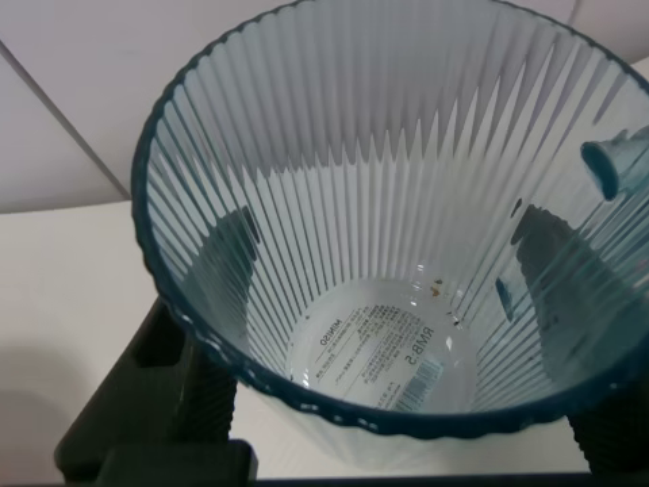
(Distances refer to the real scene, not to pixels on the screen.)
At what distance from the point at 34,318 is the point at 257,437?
18.4cm

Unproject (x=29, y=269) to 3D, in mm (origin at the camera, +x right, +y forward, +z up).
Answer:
(-219, 335, -20)

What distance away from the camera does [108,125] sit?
32.8 cm

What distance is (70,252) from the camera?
1.111 feet

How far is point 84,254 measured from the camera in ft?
1.101

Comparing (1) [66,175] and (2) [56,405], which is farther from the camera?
(1) [66,175]

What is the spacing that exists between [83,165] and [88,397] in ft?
0.588

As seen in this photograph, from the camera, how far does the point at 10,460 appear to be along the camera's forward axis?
0.265 meters

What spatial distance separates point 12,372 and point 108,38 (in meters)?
0.224

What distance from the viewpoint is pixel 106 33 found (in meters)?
0.278

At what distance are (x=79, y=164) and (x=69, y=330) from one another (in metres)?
0.132

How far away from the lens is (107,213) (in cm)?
35.3

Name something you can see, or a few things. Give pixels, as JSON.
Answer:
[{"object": "cup", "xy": [425, 232]}]

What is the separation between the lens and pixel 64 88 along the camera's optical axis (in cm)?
30.1

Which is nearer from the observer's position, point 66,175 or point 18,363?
point 18,363

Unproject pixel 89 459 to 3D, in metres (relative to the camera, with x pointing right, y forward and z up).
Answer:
(-0.034, 0.064, -0.031)

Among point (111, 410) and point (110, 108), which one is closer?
point (111, 410)

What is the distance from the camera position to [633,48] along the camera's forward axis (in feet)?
1.259
